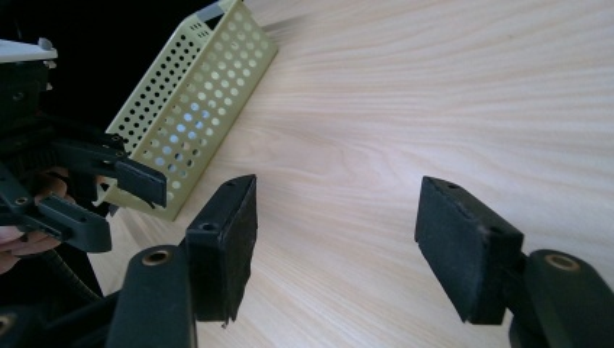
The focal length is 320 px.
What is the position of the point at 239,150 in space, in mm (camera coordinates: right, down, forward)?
(-77, -29, 365)

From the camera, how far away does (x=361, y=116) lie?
0.848 ft

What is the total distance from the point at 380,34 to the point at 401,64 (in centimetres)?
5.7

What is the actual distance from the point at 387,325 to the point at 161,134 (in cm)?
30.6

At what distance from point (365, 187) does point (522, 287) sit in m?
0.159

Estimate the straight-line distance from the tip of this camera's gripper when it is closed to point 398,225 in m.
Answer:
0.096

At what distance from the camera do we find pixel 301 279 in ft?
0.724

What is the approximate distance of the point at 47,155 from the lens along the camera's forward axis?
21.9cm

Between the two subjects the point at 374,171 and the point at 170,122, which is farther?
the point at 170,122

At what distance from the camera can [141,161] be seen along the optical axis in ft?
1.132

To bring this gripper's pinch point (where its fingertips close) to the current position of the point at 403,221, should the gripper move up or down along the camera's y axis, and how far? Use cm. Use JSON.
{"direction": "down", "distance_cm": 2.0}

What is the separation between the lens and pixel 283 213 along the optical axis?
0.871 feet

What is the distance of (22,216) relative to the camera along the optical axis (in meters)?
0.172

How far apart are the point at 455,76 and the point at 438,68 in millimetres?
18

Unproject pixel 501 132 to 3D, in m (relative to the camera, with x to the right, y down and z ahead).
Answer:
(0.112, -0.024, 0.178)

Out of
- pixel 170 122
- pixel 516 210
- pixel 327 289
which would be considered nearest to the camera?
pixel 516 210

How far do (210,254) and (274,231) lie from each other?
19.6 cm

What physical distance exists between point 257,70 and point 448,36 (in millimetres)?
248

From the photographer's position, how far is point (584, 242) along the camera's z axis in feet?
0.436

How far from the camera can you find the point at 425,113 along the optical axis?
0.218 m

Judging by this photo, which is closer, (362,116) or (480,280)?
(480,280)

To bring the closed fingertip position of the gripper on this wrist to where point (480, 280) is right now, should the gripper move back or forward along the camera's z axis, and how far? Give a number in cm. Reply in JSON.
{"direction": "back", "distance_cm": 4.1}

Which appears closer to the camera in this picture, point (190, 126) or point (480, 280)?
point (480, 280)

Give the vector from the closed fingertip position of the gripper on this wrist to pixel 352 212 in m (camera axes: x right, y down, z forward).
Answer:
(0.024, 0.018, 0.107)

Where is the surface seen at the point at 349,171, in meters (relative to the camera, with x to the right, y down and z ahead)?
(0.033, -0.002, 0.239)

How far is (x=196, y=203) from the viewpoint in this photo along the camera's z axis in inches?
14.64

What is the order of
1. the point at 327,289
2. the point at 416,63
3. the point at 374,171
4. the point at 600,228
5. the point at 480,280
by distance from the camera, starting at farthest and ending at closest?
the point at 416,63 > the point at 374,171 > the point at 327,289 > the point at 600,228 > the point at 480,280
